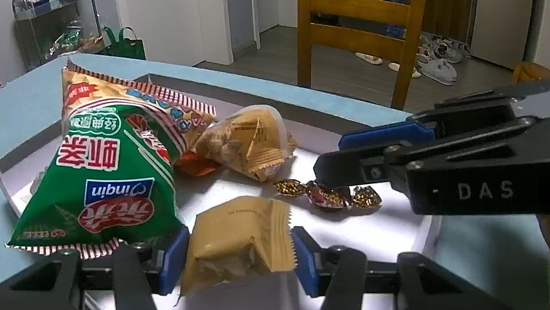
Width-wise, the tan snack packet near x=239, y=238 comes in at 45 mm.
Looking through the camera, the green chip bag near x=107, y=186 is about 150 mm away.
